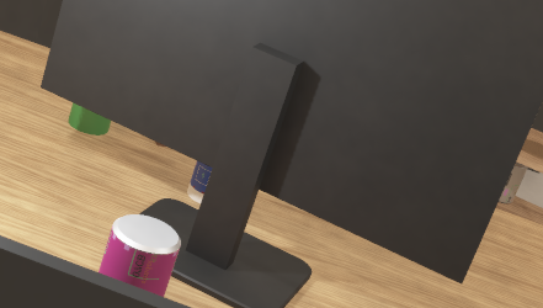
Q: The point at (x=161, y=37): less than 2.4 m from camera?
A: yes
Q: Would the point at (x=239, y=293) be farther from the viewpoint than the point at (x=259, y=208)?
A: no
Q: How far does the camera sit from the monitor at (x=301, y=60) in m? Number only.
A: 1.34
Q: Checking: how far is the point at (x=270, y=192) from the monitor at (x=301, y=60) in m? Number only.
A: 0.17
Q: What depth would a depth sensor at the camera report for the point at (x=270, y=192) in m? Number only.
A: 1.40
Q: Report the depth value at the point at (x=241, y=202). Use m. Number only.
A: 1.39
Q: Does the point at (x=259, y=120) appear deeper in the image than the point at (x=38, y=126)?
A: no
